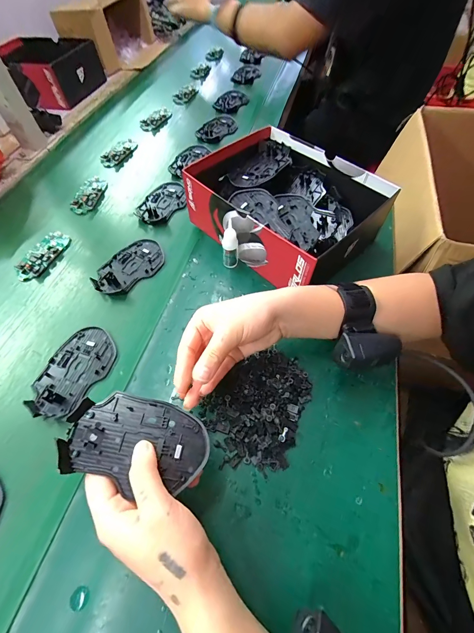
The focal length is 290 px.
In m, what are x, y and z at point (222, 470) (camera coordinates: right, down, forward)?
(-0.014, 0.152, 0.287)

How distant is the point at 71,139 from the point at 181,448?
727 mm

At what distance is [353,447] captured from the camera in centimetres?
30.1

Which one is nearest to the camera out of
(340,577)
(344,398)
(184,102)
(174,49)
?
(340,577)

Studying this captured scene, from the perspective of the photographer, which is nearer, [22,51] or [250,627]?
[250,627]

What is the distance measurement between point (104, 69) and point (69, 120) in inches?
9.38

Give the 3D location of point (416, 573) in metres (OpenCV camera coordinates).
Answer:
(0.203, 0.290, 0.327)

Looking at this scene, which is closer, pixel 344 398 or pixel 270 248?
pixel 344 398

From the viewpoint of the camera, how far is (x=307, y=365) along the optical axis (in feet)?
1.14

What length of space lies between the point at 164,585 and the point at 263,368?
0.20m

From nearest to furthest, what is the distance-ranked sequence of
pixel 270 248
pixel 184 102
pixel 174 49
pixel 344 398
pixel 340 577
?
pixel 340 577 → pixel 344 398 → pixel 270 248 → pixel 184 102 → pixel 174 49

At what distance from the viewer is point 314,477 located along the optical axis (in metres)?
0.29

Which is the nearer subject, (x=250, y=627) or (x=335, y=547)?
(x=250, y=627)

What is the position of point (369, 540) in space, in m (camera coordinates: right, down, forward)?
(0.120, 0.201, 0.261)

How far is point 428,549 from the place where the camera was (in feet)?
1.09

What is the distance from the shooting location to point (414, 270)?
409 millimetres

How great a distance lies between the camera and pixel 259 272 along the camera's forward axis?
41.7 cm

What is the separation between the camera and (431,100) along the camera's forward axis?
3.115 ft

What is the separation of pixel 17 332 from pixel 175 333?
0.21m

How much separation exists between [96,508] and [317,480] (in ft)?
0.65

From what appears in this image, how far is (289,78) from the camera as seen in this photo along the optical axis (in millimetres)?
786

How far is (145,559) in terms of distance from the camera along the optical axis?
0.19 m

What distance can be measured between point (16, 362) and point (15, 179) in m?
0.43
